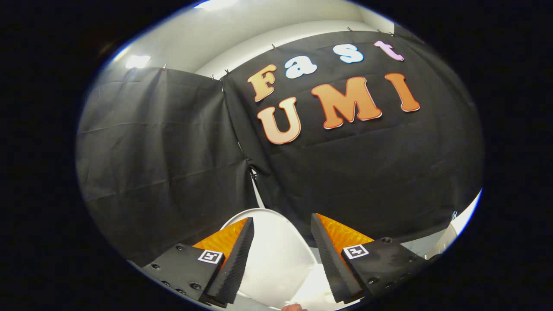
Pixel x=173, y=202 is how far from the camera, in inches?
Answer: Estimated at 23.2 in.
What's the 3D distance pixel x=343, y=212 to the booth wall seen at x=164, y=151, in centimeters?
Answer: I get 125.7 cm.
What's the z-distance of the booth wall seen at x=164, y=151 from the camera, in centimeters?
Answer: It's about 62.8 cm away.
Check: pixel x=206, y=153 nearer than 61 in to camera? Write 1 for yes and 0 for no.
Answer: 1
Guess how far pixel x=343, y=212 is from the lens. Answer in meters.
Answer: 0.880 m.
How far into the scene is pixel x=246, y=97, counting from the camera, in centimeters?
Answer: Roughly 109.5 cm.
